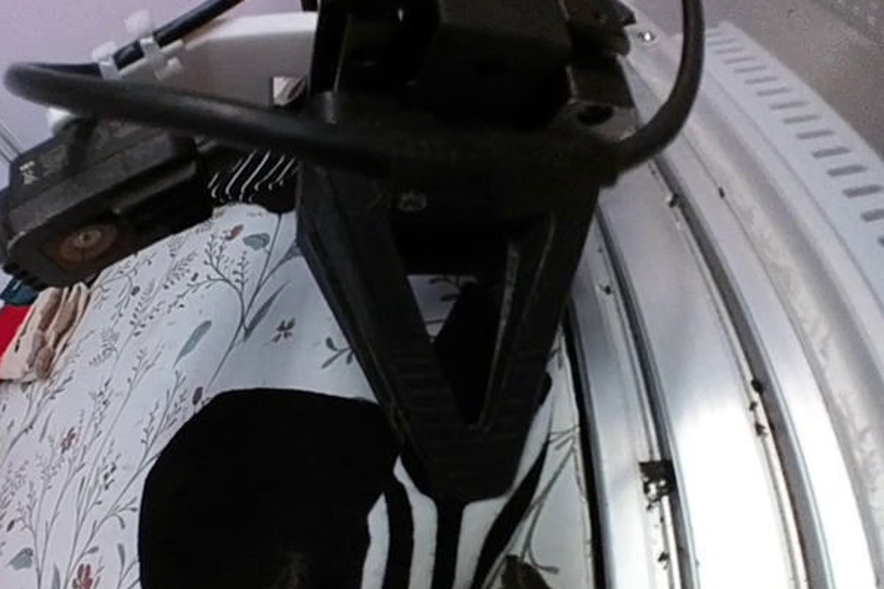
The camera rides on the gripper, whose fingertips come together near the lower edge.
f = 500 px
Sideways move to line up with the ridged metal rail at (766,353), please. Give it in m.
0.090 m right
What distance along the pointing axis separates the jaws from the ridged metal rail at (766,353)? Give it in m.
0.030 m
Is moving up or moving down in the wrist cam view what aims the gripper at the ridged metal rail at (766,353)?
up
